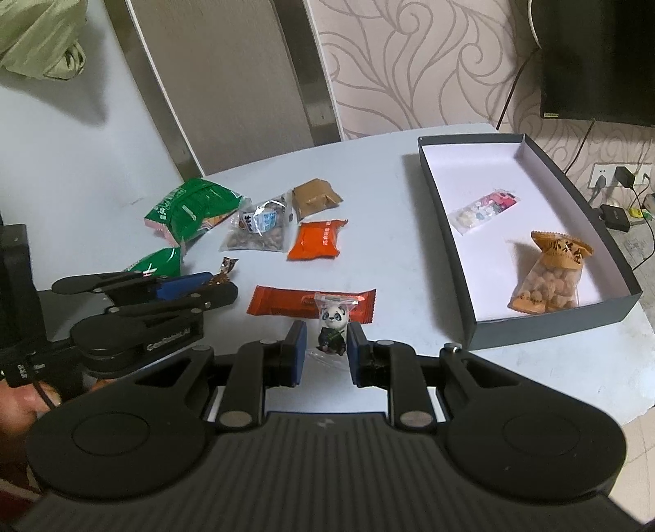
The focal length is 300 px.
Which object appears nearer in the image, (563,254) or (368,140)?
(563,254)

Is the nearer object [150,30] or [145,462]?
[145,462]

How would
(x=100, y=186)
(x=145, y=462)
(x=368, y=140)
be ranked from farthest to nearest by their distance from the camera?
(x=100, y=186), (x=368, y=140), (x=145, y=462)

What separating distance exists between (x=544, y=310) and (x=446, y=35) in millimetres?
566

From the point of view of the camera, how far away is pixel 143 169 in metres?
0.71

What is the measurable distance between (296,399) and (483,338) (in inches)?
6.02

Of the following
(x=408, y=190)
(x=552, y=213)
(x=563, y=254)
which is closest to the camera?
(x=563, y=254)

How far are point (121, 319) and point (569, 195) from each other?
441 mm

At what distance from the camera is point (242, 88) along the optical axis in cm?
53.3

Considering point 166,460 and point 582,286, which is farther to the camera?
point 582,286

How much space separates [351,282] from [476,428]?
25.2 cm

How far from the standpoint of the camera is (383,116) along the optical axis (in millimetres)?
620

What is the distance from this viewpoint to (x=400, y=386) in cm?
7.0

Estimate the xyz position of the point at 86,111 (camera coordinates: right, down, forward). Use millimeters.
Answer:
(-610, -368, 532)

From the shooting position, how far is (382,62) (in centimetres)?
53.3

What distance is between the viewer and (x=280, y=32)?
17.71 inches

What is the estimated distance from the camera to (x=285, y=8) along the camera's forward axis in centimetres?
41.0

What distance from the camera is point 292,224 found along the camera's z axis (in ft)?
1.24

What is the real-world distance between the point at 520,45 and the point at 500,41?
54 mm

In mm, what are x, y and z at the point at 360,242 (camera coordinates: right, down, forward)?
(37, -15, 337)

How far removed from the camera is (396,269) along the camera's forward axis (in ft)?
0.98

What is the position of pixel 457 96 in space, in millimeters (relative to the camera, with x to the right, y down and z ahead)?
(288, -353, 569)

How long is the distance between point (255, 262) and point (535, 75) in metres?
0.71
